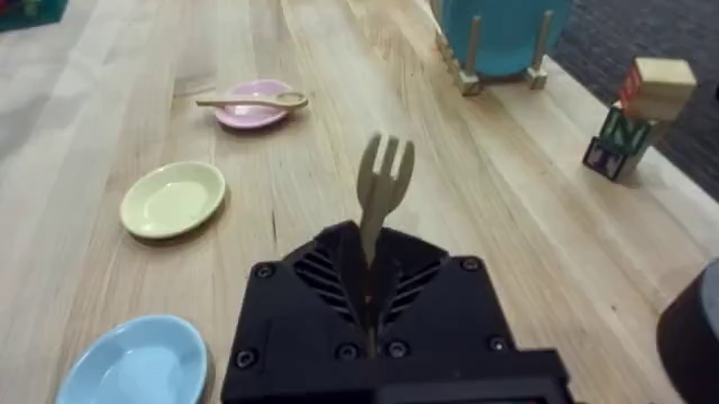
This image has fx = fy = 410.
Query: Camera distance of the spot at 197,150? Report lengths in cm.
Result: 36 cm.
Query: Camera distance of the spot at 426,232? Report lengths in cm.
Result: 29 cm.
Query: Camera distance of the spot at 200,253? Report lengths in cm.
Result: 29 cm.
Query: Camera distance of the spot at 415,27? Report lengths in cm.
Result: 49 cm.
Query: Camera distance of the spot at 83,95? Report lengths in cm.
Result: 43 cm.
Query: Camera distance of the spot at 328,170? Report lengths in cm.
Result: 34 cm.
